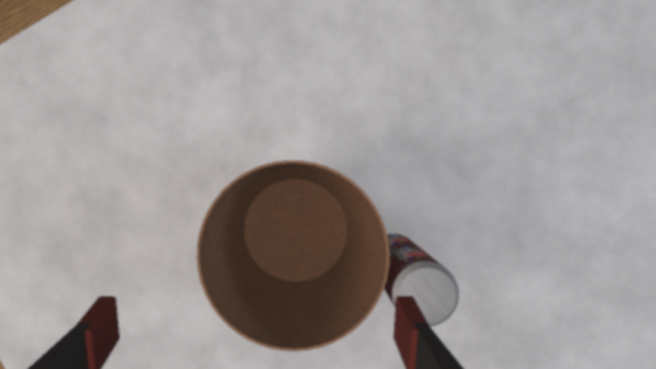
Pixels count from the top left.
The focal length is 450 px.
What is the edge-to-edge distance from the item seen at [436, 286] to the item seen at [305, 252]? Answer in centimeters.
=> 0.6
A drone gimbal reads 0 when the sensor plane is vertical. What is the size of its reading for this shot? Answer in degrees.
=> 85
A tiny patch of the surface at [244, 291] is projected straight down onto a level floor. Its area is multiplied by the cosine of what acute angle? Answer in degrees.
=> 80
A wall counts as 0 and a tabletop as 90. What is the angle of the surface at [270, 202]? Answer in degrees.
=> 90
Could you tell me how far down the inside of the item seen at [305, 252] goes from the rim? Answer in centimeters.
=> 12.4
